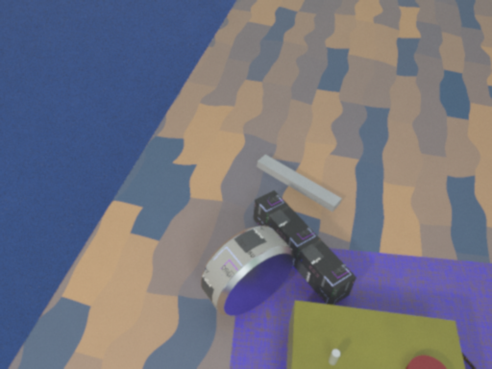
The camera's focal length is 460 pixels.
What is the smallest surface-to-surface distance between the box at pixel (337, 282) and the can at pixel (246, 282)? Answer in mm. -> 17
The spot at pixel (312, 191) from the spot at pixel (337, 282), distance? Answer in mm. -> 139
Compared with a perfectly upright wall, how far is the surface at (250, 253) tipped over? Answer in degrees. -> 82
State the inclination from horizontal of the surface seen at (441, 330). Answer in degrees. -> 0
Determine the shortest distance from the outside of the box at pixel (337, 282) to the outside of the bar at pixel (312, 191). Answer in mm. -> 45
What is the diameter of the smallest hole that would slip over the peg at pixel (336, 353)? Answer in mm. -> 6
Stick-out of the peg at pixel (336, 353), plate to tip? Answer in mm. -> 15
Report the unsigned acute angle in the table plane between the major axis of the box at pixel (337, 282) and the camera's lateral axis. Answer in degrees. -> 56
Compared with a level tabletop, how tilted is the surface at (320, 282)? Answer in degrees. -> 89
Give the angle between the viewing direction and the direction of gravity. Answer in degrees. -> 43
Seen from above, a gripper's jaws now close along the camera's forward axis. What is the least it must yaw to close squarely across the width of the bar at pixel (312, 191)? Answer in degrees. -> 39
